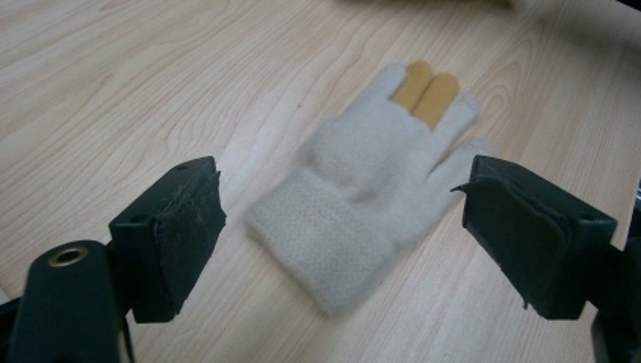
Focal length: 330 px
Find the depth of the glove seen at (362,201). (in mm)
191

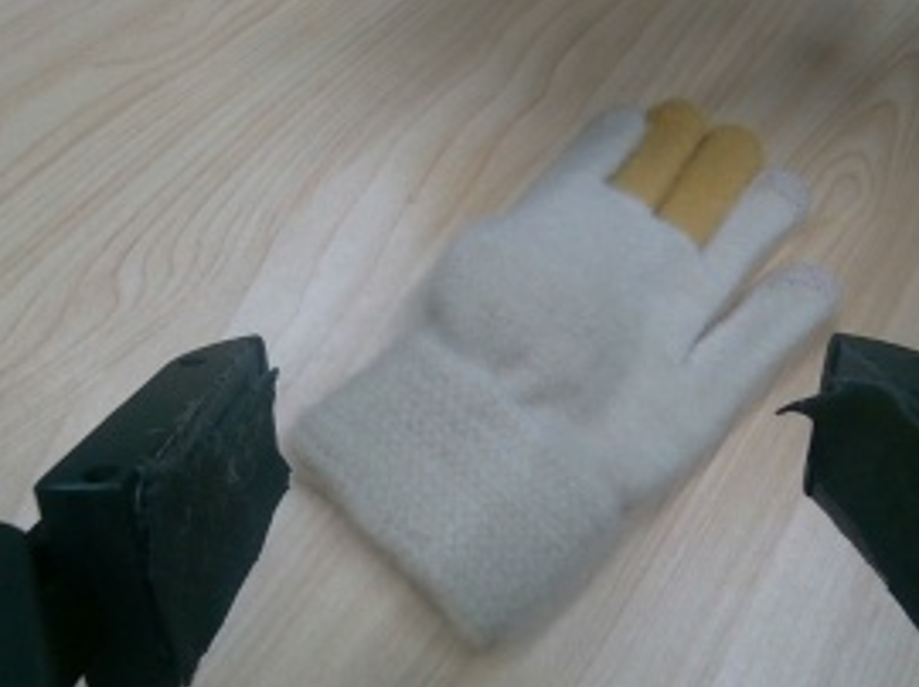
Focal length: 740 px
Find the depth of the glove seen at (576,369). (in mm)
200

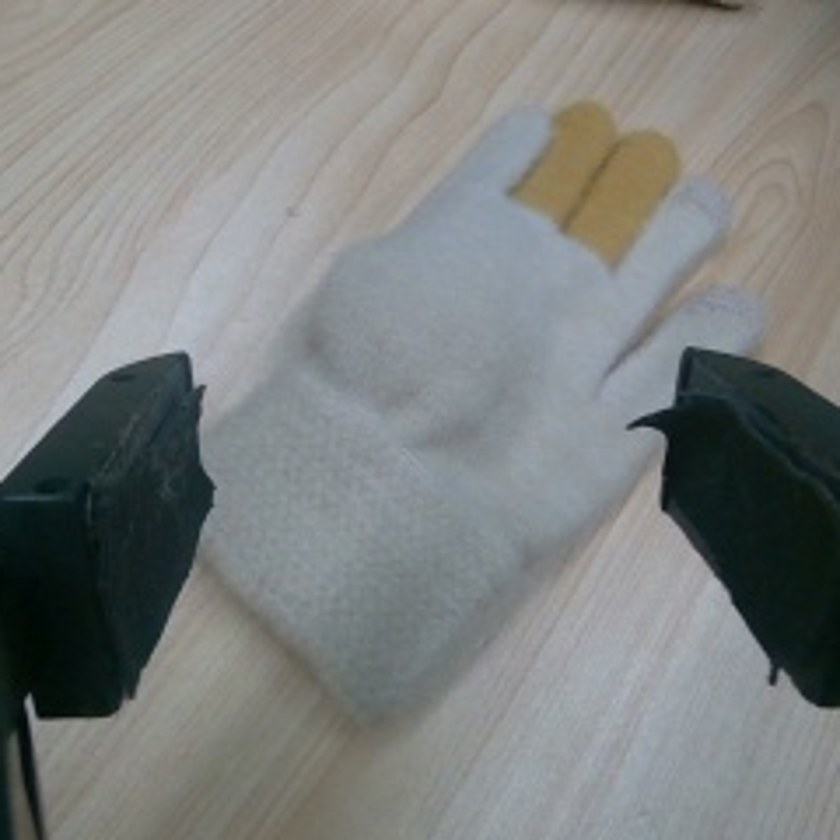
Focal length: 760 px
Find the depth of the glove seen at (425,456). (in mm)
180

